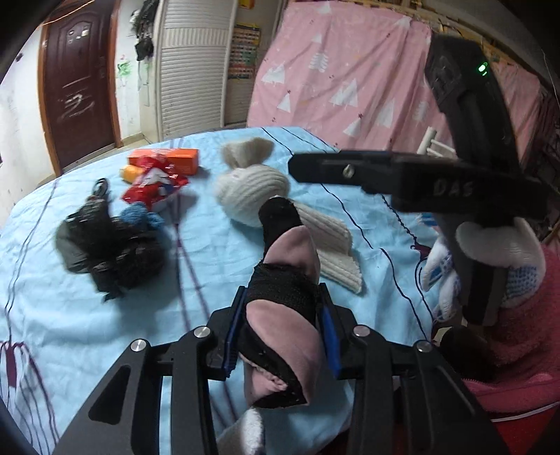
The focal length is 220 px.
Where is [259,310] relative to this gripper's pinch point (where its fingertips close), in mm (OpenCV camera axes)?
(-9, -3, -41)

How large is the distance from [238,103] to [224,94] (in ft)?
0.936

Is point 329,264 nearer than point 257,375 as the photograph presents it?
No

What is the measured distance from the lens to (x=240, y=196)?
145 mm

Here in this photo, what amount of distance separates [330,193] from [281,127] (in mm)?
218

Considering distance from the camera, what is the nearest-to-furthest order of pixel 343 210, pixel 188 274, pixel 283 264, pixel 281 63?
pixel 283 264 → pixel 188 274 → pixel 343 210 → pixel 281 63

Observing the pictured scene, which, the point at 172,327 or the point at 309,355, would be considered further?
the point at 172,327

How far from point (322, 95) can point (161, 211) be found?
4.879 ft

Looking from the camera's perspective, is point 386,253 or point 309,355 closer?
point 309,355

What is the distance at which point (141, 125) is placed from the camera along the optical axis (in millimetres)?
1787

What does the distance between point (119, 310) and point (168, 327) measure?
39 mm

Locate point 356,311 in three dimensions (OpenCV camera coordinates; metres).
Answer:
(0.053, 0.051, 0.138)

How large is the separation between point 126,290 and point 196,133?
2247 millimetres

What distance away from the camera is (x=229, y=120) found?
2146mm

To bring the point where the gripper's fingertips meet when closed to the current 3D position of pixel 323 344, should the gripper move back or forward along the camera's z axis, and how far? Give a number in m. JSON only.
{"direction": "back", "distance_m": 0.042}

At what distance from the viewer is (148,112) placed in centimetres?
151.6

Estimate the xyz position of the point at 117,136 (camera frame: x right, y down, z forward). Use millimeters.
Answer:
(-1824, -1139, 1666)

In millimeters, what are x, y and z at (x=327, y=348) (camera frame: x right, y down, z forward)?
(19, 46, 80)

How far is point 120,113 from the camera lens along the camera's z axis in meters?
1.533

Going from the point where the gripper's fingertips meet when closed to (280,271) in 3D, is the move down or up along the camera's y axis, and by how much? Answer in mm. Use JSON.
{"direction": "up", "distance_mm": 18}

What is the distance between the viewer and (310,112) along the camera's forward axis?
4.366ft

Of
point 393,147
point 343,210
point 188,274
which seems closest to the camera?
point 188,274

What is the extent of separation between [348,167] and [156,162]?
0.176 metres

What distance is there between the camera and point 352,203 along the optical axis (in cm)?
23.2

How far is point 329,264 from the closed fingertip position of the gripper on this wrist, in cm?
4.6

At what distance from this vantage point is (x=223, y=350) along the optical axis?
6.9 cm

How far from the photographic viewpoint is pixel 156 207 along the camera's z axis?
165mm
